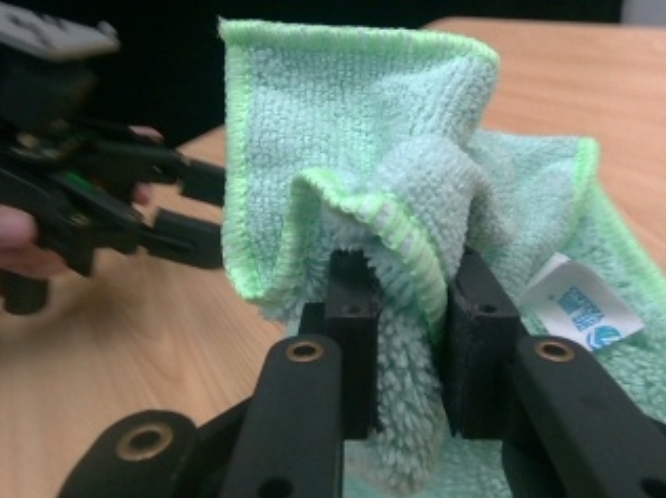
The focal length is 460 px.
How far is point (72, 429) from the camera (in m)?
0.224
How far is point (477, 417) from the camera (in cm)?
7.6
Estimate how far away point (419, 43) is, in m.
0.096
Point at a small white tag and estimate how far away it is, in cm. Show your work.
Location: (585, 316)
Endpoints: (537, 271), (613, 341)
Apparent size = sqrt((613 - 537)^2 + (341 - 271)^2) = 103 px
Physical size: about 2.5 cm
Depth = focal length * physical size / apparent size = 460 * 2.5 / 103 = 11.2 cm
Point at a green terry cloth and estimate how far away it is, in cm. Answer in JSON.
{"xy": [463, 177], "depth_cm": 8.6}
